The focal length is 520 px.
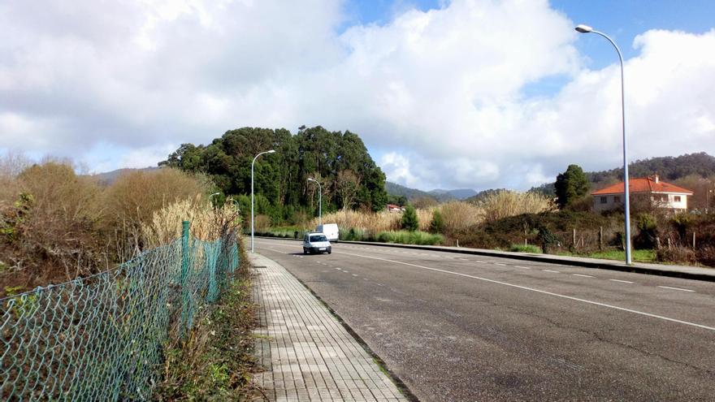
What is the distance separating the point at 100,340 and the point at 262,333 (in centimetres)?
510

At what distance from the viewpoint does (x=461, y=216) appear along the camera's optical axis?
4525 cm

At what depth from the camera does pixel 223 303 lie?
357 inches

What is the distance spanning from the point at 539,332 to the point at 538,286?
265 inches

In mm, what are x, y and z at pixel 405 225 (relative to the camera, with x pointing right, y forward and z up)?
(4566, 50188, -2342)

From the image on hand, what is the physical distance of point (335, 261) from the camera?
2777cm

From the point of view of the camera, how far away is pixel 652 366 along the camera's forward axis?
21.4 feet

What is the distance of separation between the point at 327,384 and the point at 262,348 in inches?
78.4

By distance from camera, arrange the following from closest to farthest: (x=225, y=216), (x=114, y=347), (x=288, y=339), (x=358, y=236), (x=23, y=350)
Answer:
(x=114, y=347) < (x=23, y=350) < (x=288, y=339) < (x=225, y=216) < (x=358, y=236)

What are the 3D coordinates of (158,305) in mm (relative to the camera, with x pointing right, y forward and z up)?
(-1826, 4781, -959)

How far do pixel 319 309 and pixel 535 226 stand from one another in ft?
103

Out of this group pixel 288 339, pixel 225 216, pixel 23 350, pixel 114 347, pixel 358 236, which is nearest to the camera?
pixel 114 347

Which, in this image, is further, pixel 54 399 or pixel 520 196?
pixel 520 196

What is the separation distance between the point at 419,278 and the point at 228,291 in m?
8.65

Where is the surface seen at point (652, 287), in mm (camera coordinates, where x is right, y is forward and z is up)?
(8162, 14477, -2409)

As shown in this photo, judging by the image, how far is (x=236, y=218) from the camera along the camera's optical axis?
17.2 meters

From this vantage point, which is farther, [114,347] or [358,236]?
[358,236]

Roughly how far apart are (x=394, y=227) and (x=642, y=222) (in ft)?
83.3

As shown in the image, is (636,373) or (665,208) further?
(665,208)

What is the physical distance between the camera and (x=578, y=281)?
16.2m

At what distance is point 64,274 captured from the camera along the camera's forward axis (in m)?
12.0

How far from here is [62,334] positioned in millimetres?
3402

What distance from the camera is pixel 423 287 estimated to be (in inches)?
604
